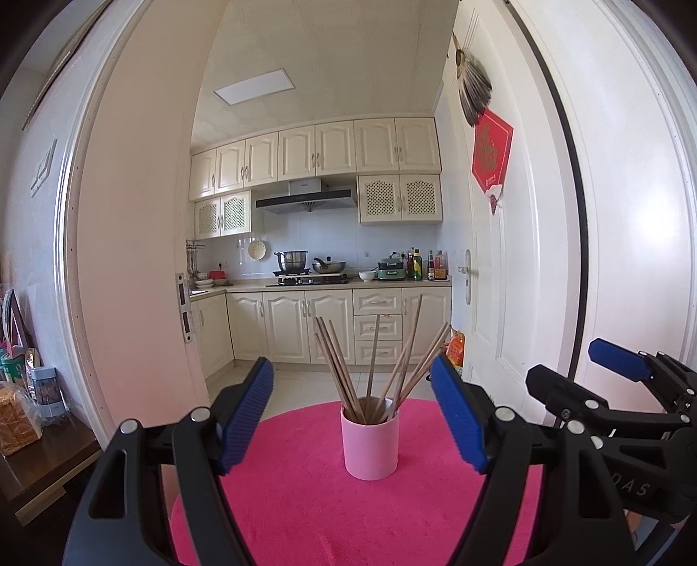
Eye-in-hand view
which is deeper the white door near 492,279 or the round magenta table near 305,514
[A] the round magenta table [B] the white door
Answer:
B
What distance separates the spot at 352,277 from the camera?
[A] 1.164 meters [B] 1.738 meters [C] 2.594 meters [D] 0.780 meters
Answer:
C
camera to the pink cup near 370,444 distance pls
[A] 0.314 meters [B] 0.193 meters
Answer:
A
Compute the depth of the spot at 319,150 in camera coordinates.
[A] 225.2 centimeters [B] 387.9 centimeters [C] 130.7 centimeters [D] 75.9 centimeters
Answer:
A
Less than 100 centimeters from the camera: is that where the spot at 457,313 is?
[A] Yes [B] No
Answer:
B
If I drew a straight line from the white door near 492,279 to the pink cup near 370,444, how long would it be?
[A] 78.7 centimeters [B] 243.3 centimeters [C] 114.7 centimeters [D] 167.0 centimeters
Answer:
A
